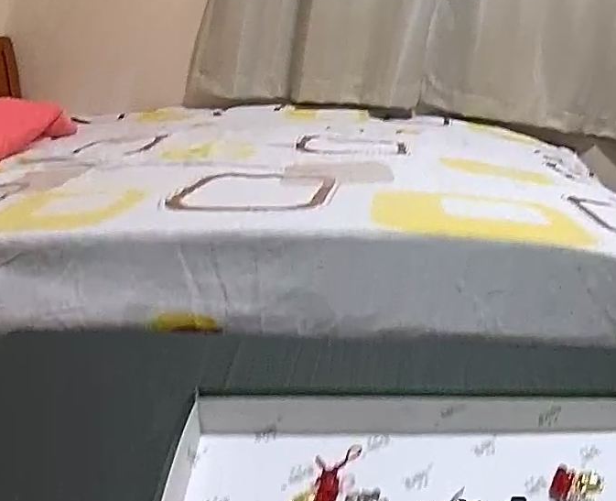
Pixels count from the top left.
The distance from the camera to the spot at (281, 122) is 1.58 meters.
The z-distance from the camera to the spot at (524, 453) is 0.34 meters.
The spot at (308, 154) lies at roughly 1.07 meters from the camera.
The range from the camera to the spot at (260, 301) is 0.58 meters.
Of the spot at (177, 330) and the spot at (239, 438), the one with the larger depth is the spot at (177, 330).
The spot at (84, 437) sits 0.39 meters from the camera.
